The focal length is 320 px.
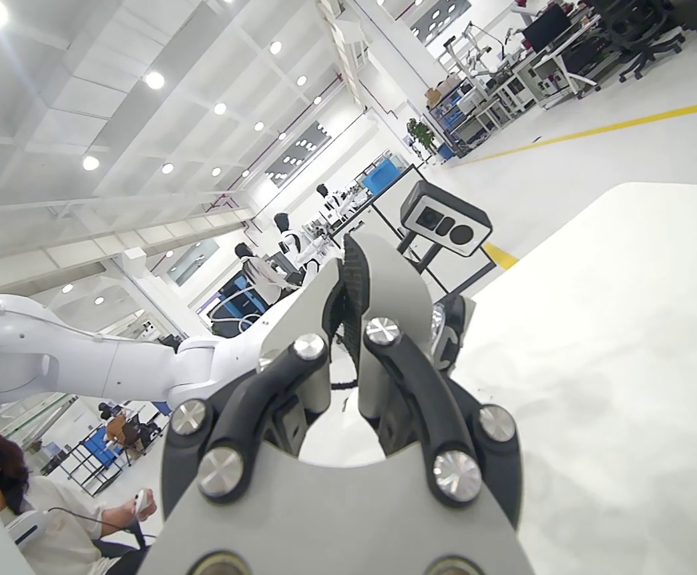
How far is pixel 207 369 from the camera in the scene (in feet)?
1.64

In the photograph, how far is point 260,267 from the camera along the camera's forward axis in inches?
129.56

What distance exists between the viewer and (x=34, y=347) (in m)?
0.40

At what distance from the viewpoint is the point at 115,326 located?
584.2cm

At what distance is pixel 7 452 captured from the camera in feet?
2.95

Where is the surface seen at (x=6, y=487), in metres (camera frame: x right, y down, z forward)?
(-1.039, 0.626, 0.864)

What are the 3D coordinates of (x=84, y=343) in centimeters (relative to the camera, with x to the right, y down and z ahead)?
(-39.2, 8.5, 44.8)

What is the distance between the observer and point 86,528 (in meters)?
1.08

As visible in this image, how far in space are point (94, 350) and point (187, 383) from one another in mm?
146

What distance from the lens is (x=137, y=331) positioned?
5861 mm

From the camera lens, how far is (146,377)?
0.48 meters

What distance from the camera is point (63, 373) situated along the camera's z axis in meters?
0.43

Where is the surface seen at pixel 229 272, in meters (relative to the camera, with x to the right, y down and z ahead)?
(-2.441, -0.340, 6.578)
